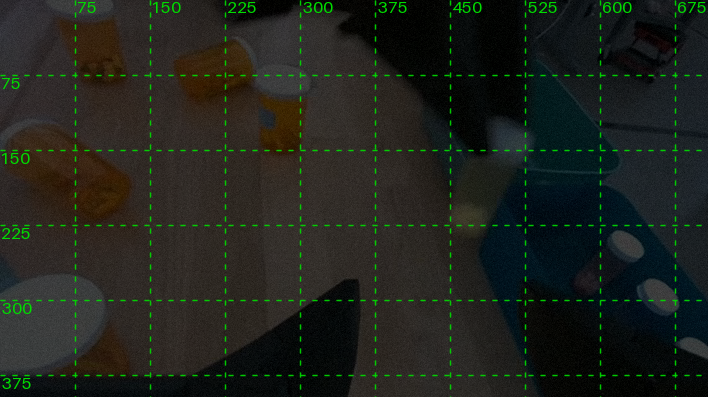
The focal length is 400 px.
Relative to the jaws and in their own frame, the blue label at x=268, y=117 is 0.121 m to the left, 0.023 m up and 0.254 m forward.
